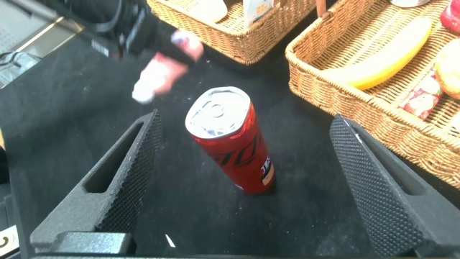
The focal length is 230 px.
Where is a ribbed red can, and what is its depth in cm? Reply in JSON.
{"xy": [233, 140], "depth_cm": 19.0}
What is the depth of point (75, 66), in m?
0.602
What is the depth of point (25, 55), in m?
1.820
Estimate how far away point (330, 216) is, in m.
0.260
